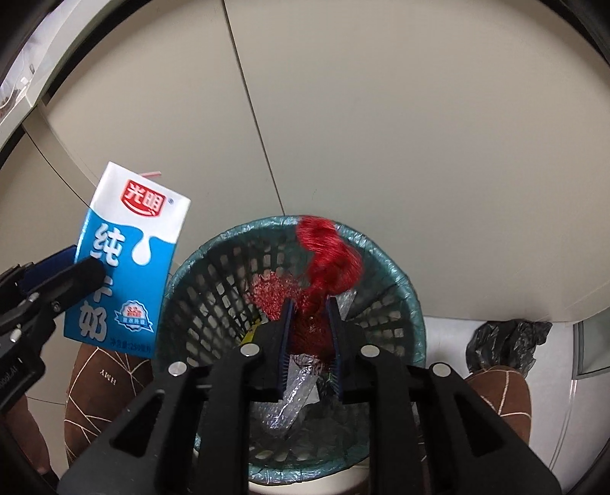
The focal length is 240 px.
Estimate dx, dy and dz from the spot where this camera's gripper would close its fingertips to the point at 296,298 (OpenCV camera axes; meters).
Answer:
(-0.009, -0.009, -0.001)

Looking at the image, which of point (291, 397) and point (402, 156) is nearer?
point (402, 156)

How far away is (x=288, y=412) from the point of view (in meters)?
0.233

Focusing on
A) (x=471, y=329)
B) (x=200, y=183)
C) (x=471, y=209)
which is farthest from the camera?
(x=471, y=329)

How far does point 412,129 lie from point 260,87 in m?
0.121

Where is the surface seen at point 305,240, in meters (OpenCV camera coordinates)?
(-0.003, -0.004, 0.136)

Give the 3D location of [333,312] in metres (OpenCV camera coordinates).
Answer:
(0.011, 0.030, 0.109)

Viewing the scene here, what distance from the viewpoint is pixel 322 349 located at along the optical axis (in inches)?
4.47

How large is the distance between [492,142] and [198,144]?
0.910ft

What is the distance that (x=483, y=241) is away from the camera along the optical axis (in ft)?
0.786

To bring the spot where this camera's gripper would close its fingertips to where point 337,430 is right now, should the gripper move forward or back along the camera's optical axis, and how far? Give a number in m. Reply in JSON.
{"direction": "forward", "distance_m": 0.043}

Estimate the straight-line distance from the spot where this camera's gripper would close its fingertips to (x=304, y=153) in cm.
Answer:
14.3

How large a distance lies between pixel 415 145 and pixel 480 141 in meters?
0.057

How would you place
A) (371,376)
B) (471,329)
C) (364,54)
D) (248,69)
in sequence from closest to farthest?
(371,376), (364,54), (248,69), (471,329)

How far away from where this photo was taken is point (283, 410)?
9.25 inches

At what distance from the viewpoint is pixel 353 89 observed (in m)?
0.136

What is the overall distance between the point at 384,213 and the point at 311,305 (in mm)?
164

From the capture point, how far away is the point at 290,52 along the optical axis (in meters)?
0.117

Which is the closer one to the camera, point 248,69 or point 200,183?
point 248,69

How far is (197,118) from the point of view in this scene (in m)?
0.180

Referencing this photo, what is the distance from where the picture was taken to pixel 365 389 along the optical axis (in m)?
0.064

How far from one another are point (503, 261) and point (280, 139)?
1.124 feet

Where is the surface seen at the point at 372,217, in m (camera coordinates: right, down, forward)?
(0.071, -0.035, 0.261)

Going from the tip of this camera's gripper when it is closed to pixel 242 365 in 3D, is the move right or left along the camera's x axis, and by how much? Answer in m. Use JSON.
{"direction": "left", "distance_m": 0.023}

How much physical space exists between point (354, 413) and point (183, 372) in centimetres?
21.3

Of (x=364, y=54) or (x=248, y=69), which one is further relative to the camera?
(x=248, y=69)

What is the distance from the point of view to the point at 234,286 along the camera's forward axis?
31.5 centimetres
